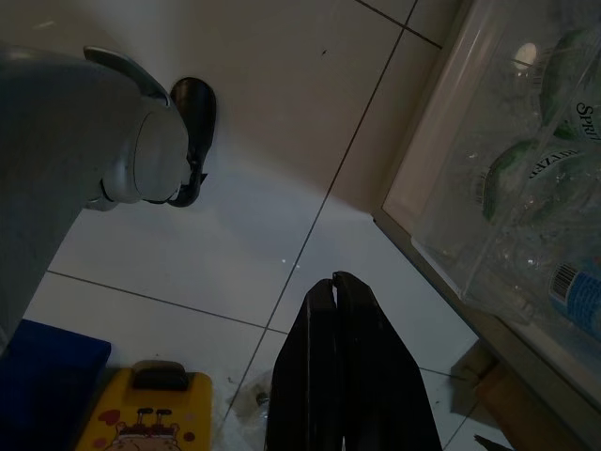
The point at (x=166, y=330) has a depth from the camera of seven hundred six millimetres.
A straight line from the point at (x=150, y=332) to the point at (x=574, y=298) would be six hundred seventy-one millimetres long.
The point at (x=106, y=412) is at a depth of six hundred twenty-three millimetres.
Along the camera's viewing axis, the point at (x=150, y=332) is seven hundred three millimetres out.
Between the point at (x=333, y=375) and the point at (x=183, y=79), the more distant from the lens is the point at (x=183, y=79).
